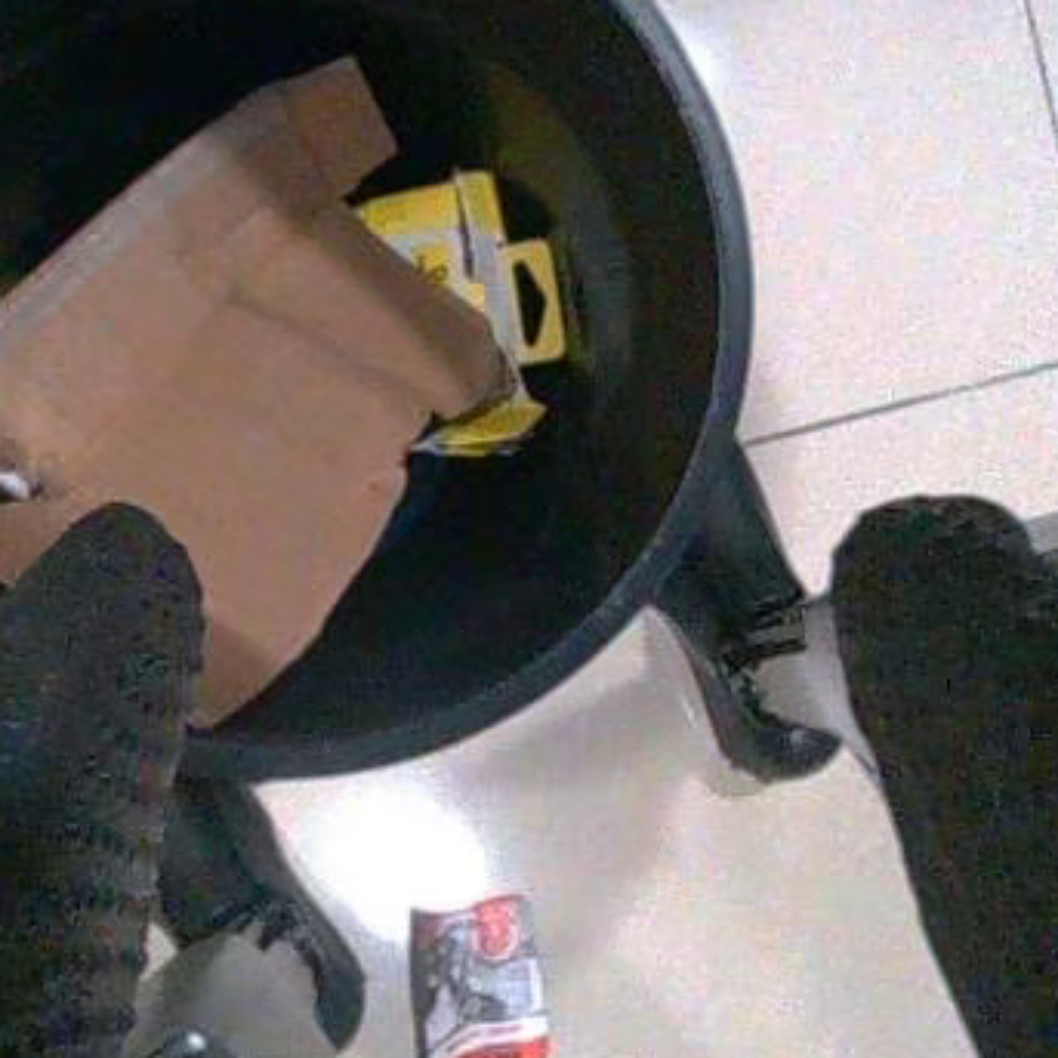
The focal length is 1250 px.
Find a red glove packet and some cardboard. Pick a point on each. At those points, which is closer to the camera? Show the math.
Red glove packet: pixel (476, 960), depth ≈ 57.0 cm
Cardboard: pixel (229, 365), depth ≈ 41.0 cm
Comparison: 41.0 < 57.0
Closer: cardboard
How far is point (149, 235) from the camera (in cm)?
40.4
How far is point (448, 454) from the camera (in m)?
0.446
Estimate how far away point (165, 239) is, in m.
0.407
